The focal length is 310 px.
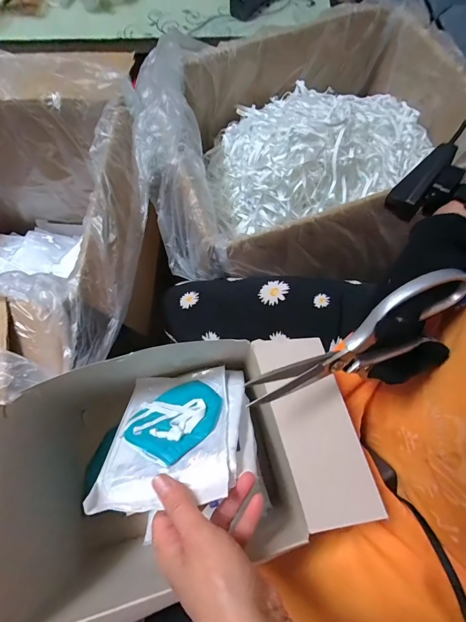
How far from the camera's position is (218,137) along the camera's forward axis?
704 mm

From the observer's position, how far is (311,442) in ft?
0.98

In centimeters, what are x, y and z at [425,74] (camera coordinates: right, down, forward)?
(37.7, -46.2, 60.0)

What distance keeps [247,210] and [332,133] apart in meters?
0.20

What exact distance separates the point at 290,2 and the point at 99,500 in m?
1.17

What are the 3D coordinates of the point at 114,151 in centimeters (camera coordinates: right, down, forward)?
(-20.1, -27.1, 52.1)

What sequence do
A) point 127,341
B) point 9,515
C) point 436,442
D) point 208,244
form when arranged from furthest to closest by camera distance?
1. point 127,341
2. point 208,244
3. point 9,515
4. point 436,442

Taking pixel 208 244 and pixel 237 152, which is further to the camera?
pixel 237 152

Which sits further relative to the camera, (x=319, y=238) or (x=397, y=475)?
(x=319, y=238)

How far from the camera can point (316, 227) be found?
476 mm

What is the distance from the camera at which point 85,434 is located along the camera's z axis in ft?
1.53

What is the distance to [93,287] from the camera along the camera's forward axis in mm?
459

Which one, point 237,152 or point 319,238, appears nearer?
point 319,238

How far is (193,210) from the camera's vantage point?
48.4cm

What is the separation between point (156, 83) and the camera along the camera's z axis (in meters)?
0.54

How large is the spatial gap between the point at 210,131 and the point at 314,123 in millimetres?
290

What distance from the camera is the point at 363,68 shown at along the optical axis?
0.74 metres

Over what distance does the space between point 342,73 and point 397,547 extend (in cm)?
94.9

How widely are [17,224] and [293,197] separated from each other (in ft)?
2.71

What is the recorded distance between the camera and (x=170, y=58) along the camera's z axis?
530 mm

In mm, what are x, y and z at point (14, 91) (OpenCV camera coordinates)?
(-393, -394, 553)

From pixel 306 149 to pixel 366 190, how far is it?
0.490ft

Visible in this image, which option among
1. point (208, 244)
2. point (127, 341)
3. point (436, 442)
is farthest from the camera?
point (127, 341)
